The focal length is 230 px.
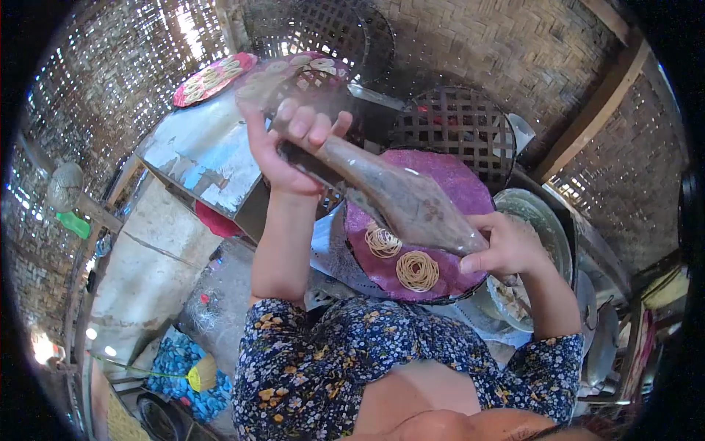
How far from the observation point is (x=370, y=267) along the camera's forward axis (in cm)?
39.4

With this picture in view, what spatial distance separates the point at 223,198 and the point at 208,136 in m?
0.23

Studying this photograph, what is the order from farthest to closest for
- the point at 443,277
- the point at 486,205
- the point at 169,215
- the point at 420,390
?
the point at 169,215, the point at 486,205, the point at 443,277, the point at 420,390

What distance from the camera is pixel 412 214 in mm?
197

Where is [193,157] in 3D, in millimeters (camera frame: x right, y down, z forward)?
(-413, -167, 461)

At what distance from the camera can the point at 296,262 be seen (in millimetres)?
284

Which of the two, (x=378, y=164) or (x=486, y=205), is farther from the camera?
(x=486, y=205)

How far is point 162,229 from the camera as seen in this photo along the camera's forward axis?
2.622 ft

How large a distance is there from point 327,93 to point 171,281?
131.5 cm

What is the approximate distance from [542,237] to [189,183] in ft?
3.50

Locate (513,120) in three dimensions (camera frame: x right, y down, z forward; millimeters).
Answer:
(553, -347, 570)

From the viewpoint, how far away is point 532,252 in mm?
198

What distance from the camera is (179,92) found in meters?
0.58

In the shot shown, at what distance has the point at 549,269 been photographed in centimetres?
19.2

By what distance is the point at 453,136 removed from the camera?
619mm

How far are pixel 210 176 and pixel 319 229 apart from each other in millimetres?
338

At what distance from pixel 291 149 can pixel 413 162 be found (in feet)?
1.15

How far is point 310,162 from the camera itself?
0.22m

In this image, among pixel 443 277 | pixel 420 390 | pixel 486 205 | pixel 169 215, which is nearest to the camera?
pixel 420 390

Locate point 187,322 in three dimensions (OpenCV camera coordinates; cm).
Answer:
(-111.5, 67.9, 110.9)

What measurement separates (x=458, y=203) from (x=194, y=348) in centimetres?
169.8

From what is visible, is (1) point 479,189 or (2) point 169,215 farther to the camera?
(2) point 169,215
